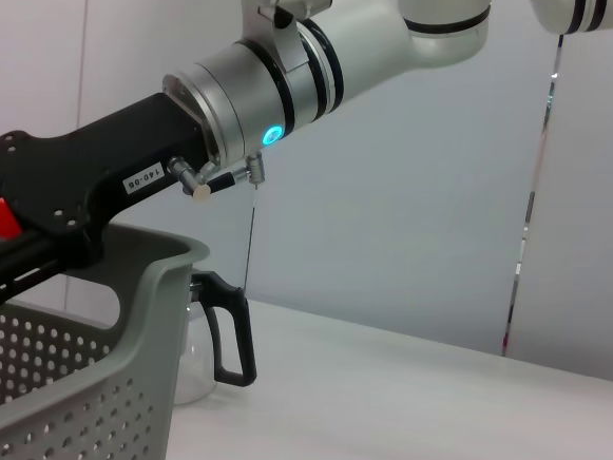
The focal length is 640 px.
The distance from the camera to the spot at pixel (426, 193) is 0.919 meters.
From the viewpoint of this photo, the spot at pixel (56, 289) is 0.615 meters away.
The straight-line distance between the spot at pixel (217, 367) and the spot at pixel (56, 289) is 0.172 meters.
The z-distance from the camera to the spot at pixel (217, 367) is 0.609 meters.
